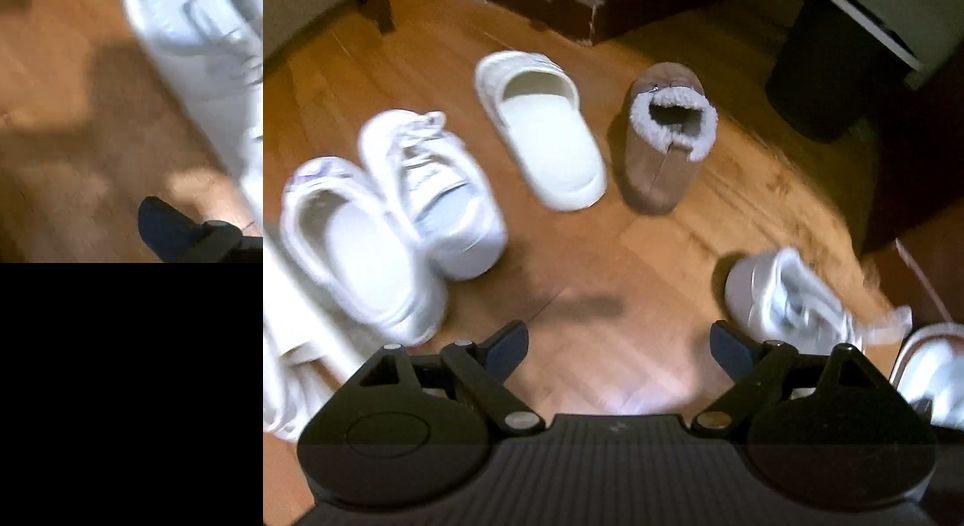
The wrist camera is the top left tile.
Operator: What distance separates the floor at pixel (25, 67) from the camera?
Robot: It's roughly 293mm from the lens.
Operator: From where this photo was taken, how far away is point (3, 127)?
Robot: Around 286mm.
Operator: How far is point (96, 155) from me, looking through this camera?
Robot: The depth is 274mm.
